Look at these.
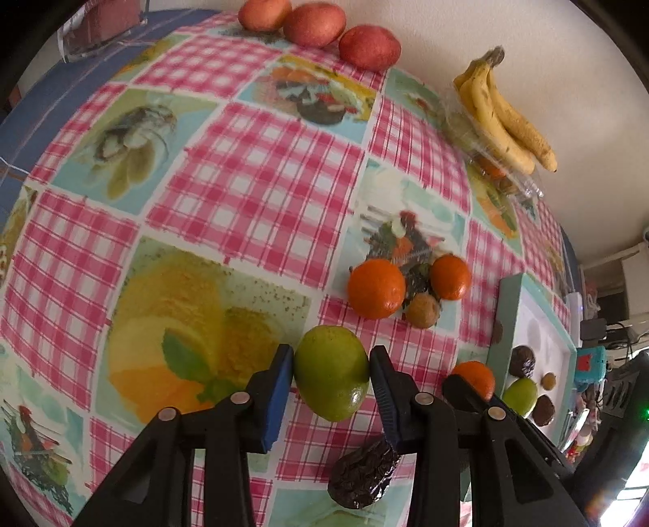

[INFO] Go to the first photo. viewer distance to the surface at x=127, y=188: 11.4cm
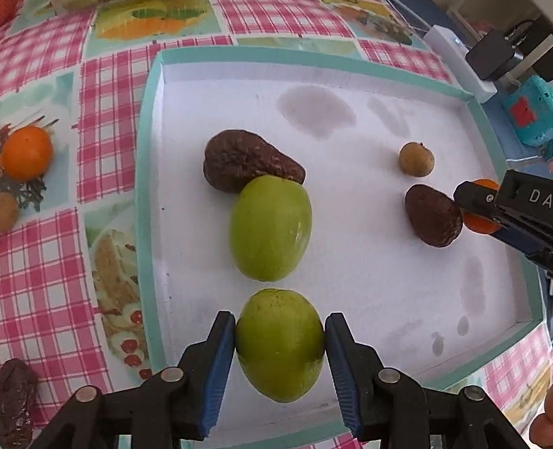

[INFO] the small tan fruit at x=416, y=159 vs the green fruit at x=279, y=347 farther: The small tan fruit
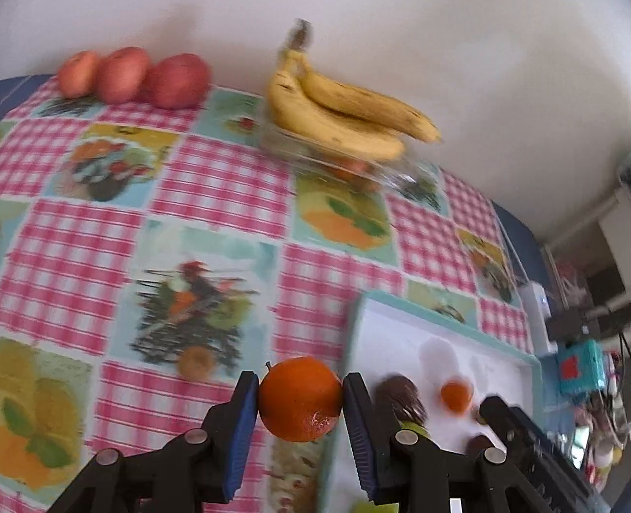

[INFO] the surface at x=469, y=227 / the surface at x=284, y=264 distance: 31.6cm
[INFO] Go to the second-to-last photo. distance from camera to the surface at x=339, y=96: 20.9cm
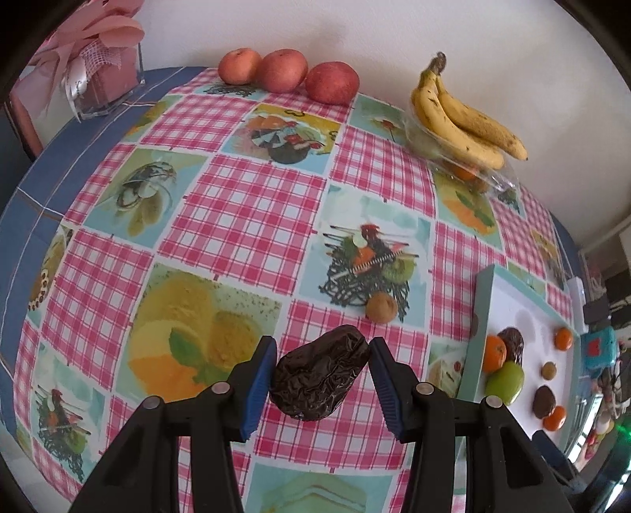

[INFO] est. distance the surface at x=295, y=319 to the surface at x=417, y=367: 10.9cm
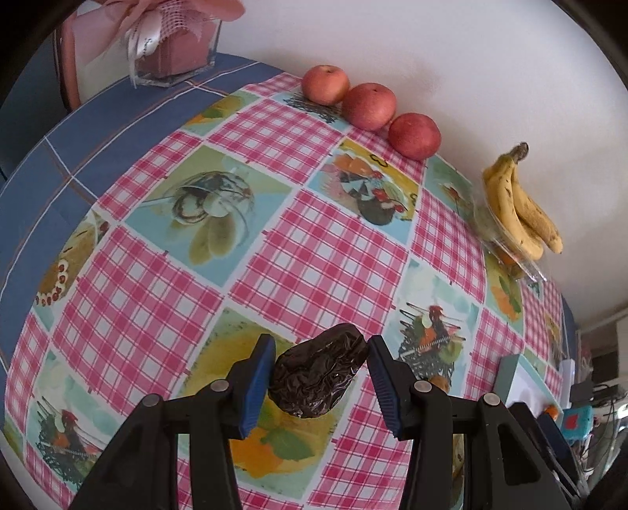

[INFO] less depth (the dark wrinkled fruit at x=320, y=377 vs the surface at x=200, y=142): The dark wrinkled fruit at x=320, y=377
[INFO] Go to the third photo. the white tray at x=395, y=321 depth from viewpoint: 26.3cm
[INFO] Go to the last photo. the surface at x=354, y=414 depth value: 16.1cm
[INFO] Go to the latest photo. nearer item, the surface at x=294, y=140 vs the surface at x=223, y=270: The surface at x=223, y=270
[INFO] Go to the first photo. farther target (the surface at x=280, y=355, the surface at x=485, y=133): The surface at x=485, y=133
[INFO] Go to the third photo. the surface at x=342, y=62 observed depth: 34.5cm
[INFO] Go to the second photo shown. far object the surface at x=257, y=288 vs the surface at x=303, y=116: The surface at x=303, y=116
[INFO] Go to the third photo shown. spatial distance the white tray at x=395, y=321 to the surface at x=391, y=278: 4.2cm
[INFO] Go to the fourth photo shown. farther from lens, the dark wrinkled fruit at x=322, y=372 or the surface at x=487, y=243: The surface at x=487, y=243
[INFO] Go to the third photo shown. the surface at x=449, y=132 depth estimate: 41.8cm
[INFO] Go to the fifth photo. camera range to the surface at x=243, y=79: 27.1cm
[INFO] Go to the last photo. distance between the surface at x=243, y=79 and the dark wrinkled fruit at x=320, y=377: 40.9cm
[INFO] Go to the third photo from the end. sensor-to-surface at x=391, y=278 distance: 28.3cm
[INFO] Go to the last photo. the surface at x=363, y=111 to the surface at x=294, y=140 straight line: 11.3cm
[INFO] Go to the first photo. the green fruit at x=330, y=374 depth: 10.2cm
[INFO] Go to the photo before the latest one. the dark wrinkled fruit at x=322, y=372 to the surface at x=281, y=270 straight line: 10.6cm
